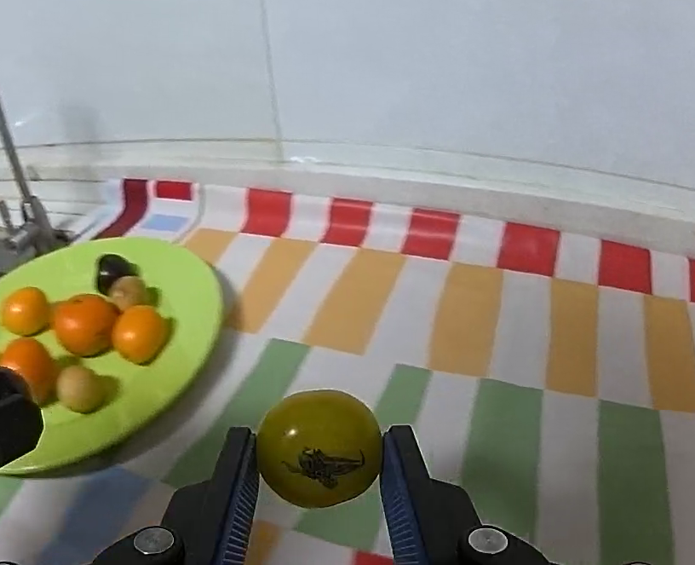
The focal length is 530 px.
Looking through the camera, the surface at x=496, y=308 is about 32.9 cm away.
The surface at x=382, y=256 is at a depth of 38.4 cm.
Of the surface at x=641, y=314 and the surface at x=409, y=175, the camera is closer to the surface at x=641, y=314.
